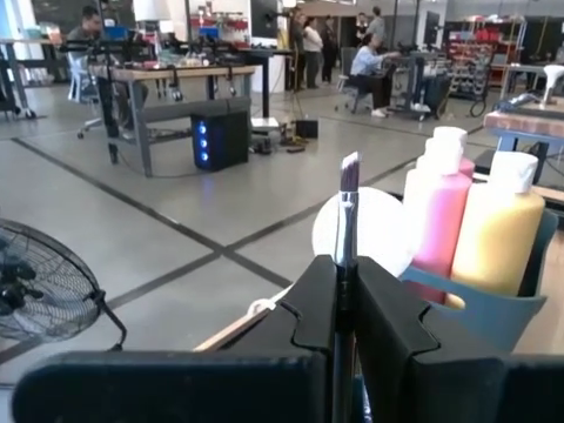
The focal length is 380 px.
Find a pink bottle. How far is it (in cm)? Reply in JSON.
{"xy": [437, 186], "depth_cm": 28.3}
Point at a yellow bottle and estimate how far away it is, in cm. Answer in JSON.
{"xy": [504, 207], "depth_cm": 25.6}
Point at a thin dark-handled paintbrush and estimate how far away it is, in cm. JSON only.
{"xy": [346, 248], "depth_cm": 9.9}
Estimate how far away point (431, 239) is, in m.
0.296
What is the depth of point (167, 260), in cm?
205.9
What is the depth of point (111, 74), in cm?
308.1
